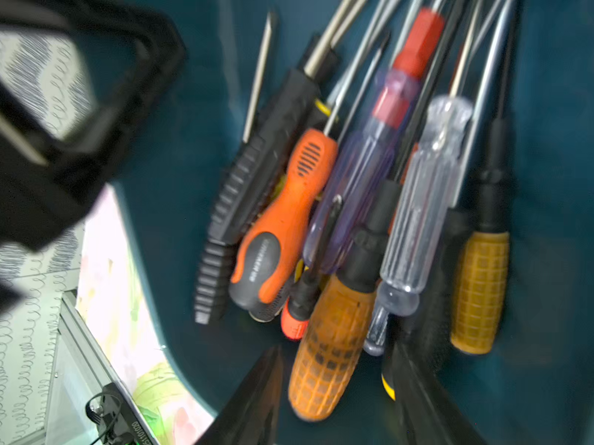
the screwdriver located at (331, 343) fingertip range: 0.6 centimetres
